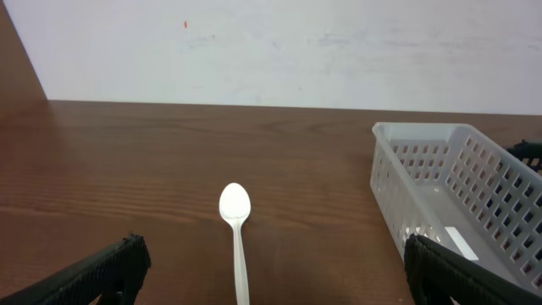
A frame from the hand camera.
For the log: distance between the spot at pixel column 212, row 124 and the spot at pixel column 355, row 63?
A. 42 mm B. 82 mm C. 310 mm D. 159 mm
C

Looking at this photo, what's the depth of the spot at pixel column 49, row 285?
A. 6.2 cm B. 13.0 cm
A

